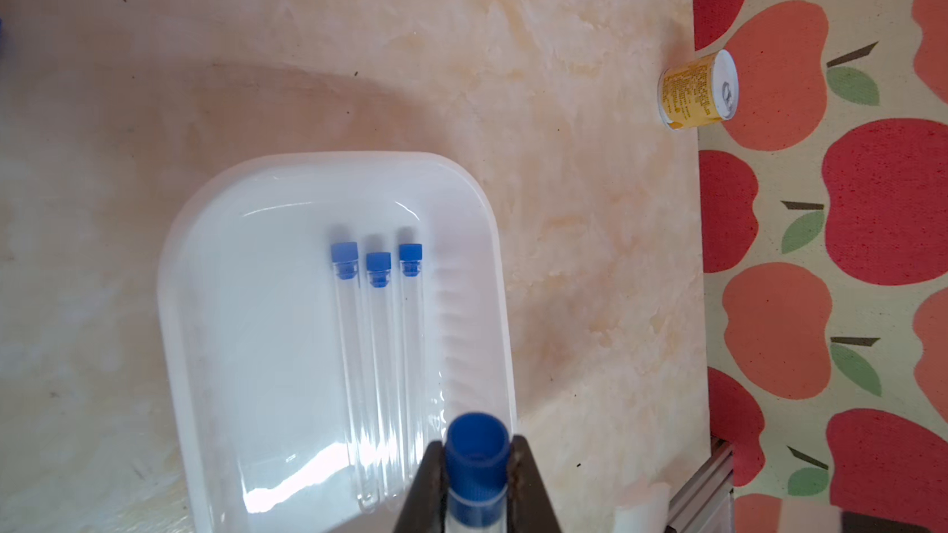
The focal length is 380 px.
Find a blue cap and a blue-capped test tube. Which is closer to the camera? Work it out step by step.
Blue cap: pixel (476, 447), depth ≈ 8.6 cm
Blue-capped test tube: pixel (363, 433), depth ≈ 24.6 cm
Compare the depths: 8.6 < 24.6
Closer: blue cap
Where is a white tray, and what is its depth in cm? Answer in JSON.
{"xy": [246, 288], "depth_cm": 20.6}
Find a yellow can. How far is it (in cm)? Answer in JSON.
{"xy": [699, 85], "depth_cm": 44.1}
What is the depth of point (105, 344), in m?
0.175
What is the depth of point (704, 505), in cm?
56.1
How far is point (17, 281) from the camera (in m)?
0.159
